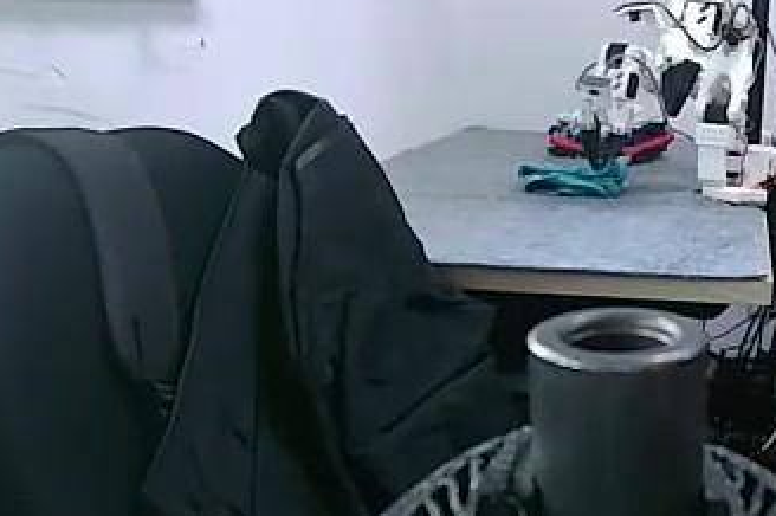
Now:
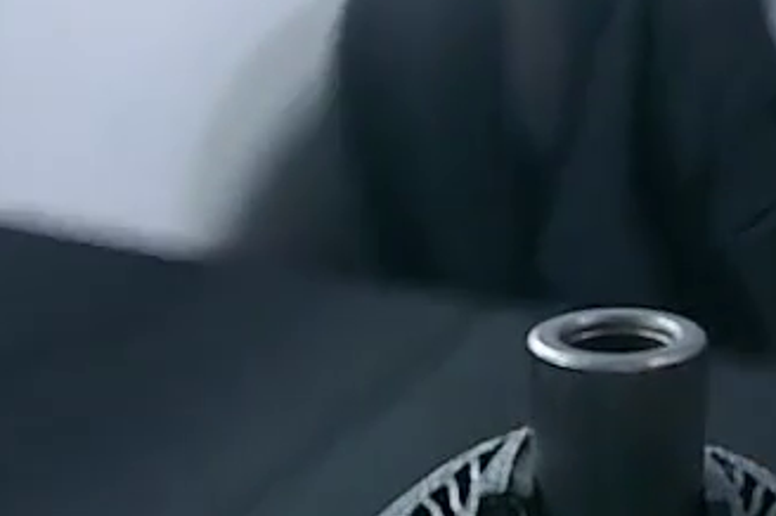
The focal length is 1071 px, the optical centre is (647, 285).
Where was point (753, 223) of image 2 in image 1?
[397, 422]
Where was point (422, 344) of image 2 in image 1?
out of view
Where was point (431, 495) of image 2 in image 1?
on the gripper
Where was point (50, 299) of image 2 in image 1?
out of view
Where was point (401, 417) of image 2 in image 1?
out of view
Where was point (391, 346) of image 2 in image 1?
out of view
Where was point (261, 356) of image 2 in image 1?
out of view
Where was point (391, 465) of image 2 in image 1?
out of view
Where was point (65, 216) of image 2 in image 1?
out of view
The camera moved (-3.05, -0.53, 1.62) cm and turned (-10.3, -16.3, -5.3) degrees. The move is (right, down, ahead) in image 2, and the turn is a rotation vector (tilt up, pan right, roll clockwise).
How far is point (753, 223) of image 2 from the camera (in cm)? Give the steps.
Match in image 1: (397, 422)
Lens distortion: small
Corrected for the turn = (397, 422) rotated by (10.3, 16.3, 5.3) degrees = (705, 218)
Shift in x = 705 - 753 = -48 px
Pixels from centre = 705 - 647 = 58 px
Depth = (focal length · move right - pixels from centre · move ahead) / shift = (1071 · (-3.05) - 58 · 1.62) / (-48) = (-3266.55 - 93.96) / (-48) = -3360.51 / (-48) = 70.0 cm
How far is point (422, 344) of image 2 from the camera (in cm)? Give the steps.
Match in image 1: out of view, so can't triangulate
Estimated depth ≈ 45.1 cm
